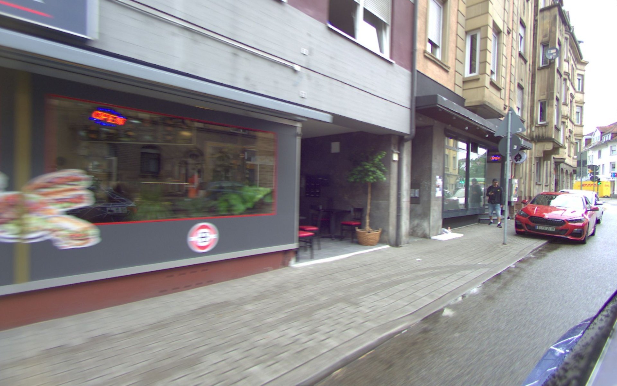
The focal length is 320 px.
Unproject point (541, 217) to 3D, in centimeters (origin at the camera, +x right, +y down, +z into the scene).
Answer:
(712, 83, 957)

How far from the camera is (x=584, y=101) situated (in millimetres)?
32352

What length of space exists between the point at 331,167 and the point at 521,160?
35.4 feet

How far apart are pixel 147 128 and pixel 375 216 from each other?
18.8 feet

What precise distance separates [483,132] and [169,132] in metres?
10.4

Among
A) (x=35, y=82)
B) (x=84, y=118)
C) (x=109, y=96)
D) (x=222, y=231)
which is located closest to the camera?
(x=35, y=82)

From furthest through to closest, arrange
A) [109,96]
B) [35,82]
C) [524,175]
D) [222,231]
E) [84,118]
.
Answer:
1. [524,175]
2. [84,118]
3. [222,231]
4. [109,96]
5. [35,82]

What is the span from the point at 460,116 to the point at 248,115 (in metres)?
6.84

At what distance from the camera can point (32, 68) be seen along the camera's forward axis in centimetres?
308

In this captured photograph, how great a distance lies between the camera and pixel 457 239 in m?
8.94

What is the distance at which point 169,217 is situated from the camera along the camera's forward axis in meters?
4.23

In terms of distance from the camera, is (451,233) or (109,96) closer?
(109,96)

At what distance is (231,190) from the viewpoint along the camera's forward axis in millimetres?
4947

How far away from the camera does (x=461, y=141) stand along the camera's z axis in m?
10.7

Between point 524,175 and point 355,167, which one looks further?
point 524,175

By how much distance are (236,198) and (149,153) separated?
662 cm

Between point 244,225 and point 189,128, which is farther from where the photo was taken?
point 189,128

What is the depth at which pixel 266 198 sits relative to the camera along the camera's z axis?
5.24 meters

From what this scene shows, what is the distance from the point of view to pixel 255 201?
5.79m

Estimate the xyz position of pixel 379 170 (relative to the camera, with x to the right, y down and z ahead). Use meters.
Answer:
(1.80, -0.43, 7.64)

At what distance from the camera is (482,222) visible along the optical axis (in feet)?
42.5

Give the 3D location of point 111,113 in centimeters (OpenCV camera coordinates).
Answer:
(-220, -83, 363)

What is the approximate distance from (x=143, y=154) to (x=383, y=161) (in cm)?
721
